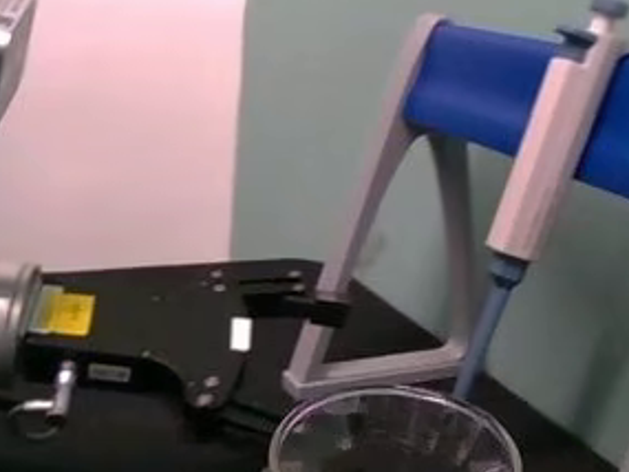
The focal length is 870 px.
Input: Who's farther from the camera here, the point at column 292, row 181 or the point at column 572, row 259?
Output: The point at column 292, row 181.
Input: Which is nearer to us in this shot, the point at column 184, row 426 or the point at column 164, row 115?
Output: The point at column 184, row 426.
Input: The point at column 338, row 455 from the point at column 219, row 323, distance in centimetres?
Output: 23.2 centimetres.
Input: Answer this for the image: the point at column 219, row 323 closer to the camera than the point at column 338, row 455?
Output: Nope.
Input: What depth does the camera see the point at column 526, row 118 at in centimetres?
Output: 47.6 centimetres.
